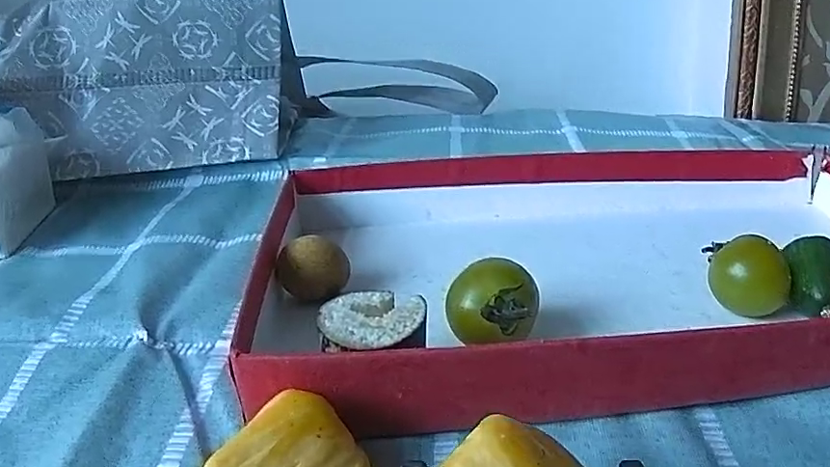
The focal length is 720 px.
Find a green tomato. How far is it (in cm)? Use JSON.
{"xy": [492, 302], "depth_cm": 24.9}
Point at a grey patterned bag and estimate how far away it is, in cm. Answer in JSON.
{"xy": [145, 87], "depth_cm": 43.6}
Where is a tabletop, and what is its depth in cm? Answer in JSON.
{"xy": [49, 338], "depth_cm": 26.9}
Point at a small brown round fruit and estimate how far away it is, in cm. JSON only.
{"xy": [311, 266], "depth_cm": 28.9}
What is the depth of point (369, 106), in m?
0.584
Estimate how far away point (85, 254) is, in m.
0.348
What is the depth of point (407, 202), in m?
0.378
